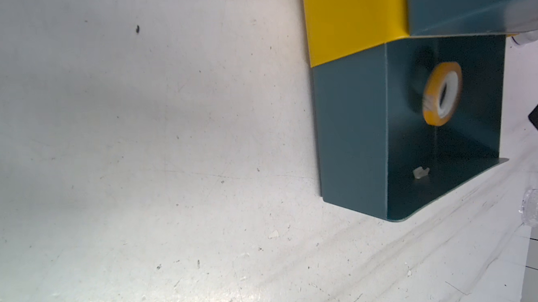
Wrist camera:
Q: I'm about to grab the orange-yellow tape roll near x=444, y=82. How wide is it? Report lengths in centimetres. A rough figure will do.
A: 3 cm
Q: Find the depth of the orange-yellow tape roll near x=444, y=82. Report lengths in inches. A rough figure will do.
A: 10 in
